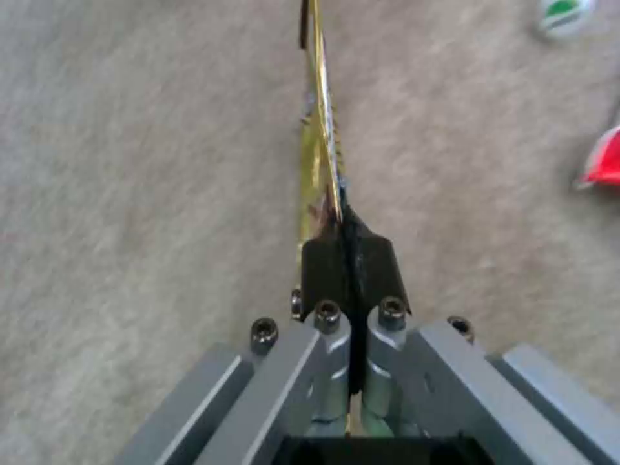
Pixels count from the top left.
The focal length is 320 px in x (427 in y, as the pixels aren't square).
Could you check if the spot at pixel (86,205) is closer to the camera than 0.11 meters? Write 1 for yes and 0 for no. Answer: 0
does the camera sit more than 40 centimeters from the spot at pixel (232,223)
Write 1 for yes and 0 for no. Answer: 0
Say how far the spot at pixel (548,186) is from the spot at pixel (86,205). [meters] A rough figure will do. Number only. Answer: 0.31
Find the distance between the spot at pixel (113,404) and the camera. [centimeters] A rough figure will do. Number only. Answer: 16
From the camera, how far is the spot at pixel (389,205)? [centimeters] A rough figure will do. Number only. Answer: 21
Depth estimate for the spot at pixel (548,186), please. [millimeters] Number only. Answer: 218
